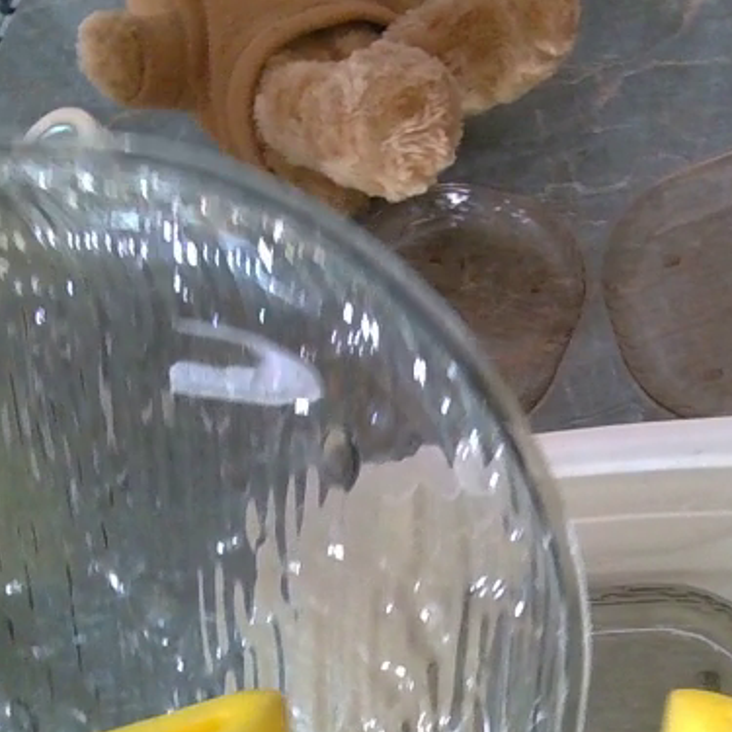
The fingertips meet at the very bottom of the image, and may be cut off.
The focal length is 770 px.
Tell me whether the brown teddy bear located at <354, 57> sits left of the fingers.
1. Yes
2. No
1. Yes
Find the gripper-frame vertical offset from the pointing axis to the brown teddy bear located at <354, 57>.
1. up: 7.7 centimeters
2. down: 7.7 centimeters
1. up: 7.7 centimeters
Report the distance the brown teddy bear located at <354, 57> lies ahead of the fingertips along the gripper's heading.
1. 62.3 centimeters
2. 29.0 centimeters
2. 29.0 centimeters
